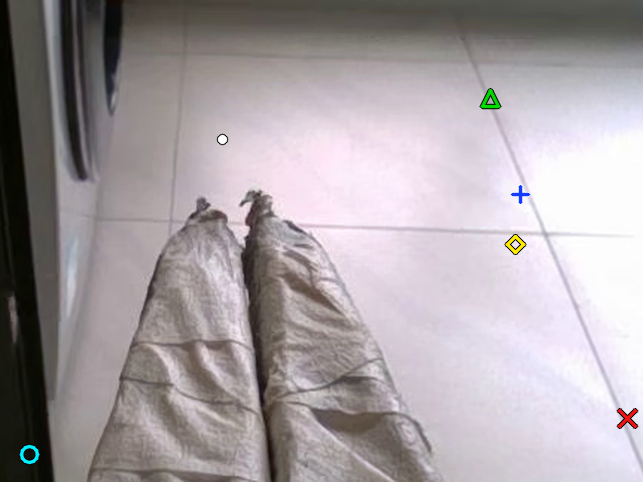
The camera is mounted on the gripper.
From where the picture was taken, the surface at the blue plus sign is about 1.96m away.
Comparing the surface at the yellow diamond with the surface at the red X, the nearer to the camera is the surface at the red X.
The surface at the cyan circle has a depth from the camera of 0.84m.
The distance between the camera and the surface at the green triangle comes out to 2.27m.
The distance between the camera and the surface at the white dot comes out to 2.03m.
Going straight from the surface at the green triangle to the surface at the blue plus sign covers 0.38m.
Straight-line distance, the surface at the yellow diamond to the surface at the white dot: 0.63m.
